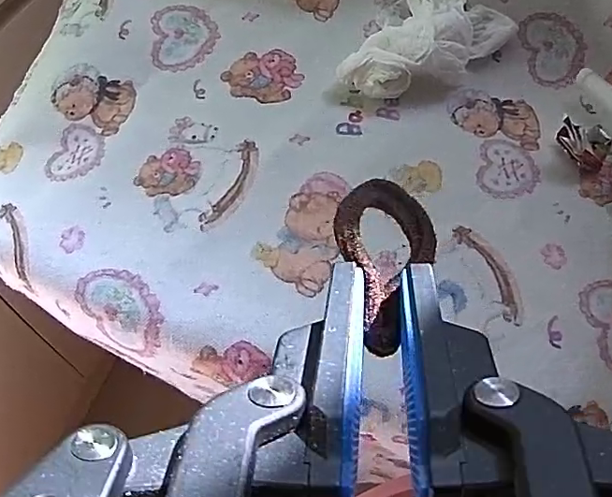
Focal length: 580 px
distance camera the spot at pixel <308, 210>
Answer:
0.202 metres
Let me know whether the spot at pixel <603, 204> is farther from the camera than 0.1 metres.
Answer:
yes
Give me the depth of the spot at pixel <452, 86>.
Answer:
0.232 metres
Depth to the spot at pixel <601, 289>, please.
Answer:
0.181 metres
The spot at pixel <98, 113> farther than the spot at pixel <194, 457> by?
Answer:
0.152 metres
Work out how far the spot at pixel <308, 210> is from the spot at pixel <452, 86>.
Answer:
0.088 metres
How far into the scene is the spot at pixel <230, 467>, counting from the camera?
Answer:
0.072 metres
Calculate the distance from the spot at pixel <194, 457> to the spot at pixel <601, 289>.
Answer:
0.159 metres
